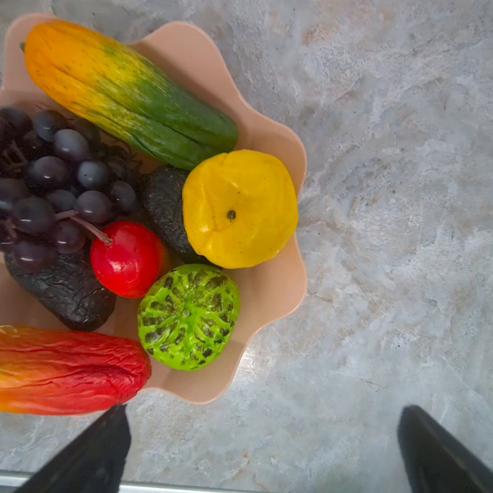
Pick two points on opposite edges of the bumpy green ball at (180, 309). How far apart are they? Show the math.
Actual span ≈ 6.0 cm
Endpoints: (149, 290), (229, 340)
Span in pixels = sqrt((229 - 149)^2 + (340 - 290)^2) = 94 px
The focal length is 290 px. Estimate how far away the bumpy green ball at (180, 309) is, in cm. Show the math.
Depth = focal length * actual span / span in pixels = 290 * 6.0 / 94 = 18.5 cm
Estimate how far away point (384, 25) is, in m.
0.27
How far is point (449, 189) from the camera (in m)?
0.30
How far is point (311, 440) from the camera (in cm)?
31.0
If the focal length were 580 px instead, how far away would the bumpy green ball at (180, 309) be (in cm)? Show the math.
Depth = focal length * actual span / span in pixels = 580 * 6.0 / 94 = 37.0 cm
